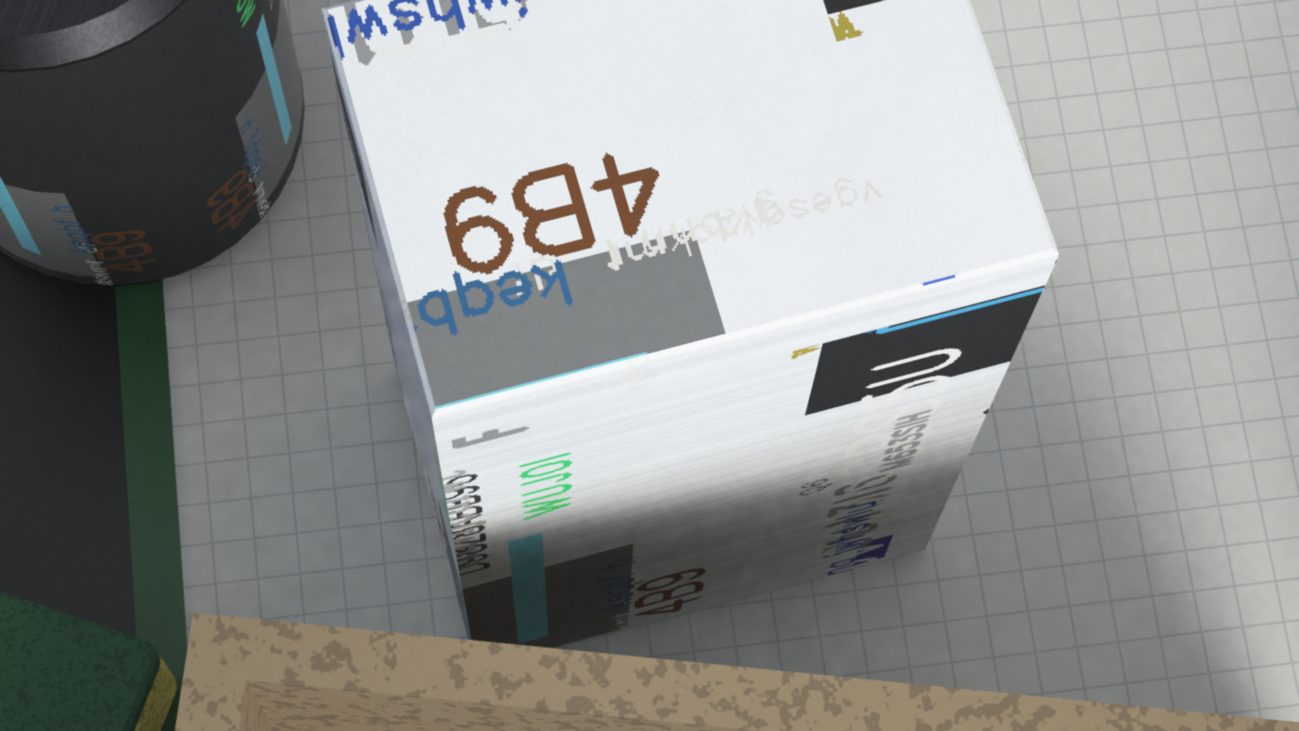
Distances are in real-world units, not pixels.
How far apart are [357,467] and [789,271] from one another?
0.179 m

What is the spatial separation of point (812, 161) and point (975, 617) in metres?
0.170

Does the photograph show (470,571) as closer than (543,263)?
No

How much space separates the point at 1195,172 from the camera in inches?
22.21

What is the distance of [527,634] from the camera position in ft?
1.673

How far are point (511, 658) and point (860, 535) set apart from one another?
0.393ft

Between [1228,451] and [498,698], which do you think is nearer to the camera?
[498,698]

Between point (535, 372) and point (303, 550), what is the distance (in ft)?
0.558

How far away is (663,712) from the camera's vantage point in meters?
0.405

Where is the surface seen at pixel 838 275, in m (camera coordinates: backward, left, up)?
(-0.382, -0.026, 0.012)

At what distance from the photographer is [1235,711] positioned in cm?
52.9

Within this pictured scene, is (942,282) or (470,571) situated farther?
(470,571)

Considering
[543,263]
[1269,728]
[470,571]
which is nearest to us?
[543,263]

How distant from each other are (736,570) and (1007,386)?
0.248 feet

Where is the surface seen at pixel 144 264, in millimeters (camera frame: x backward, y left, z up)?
(-537, 98, 20)

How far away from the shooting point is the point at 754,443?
1.417ft

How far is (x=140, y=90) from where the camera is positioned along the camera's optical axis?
0.469m

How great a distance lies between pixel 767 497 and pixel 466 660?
78 mm

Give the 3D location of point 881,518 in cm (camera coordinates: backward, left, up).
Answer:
(-50.2, -4.2, -2.8)

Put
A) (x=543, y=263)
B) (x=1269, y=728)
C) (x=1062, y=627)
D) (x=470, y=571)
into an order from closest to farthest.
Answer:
1. (x=543, y=263)
2. (x=1269, y=728)
3. (x=470, y=571)
4. (x=1062, y=627)

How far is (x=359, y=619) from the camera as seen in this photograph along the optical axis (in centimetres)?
53.1

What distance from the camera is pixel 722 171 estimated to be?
1.268 feet

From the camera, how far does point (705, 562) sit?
1.629ft
